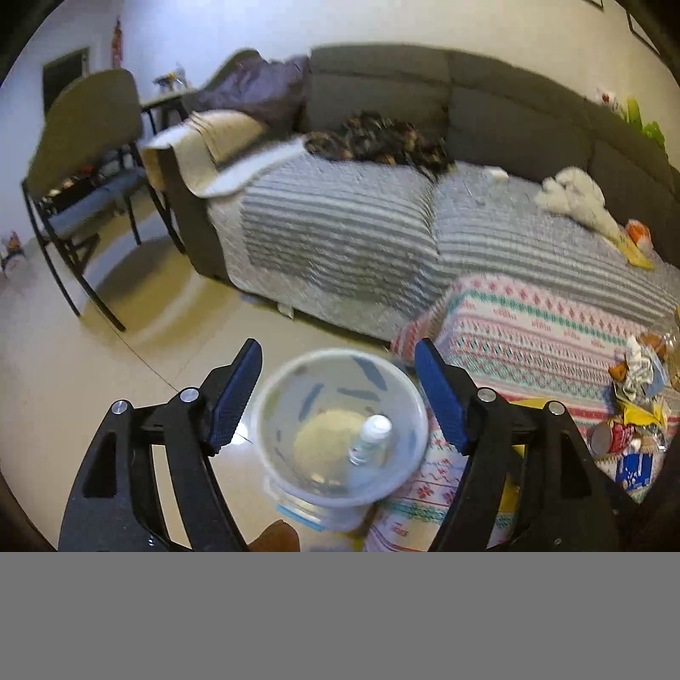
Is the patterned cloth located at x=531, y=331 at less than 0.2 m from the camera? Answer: nope
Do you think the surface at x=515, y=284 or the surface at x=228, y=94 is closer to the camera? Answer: the surface at x=515, y=284
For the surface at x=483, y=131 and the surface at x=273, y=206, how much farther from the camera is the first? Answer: approximately 0.15 m
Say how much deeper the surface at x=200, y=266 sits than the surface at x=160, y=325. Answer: approximately 0.13 m
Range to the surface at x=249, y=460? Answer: approximately 0.44 m
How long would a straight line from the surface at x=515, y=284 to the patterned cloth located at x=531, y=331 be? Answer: approximately 0.09 m
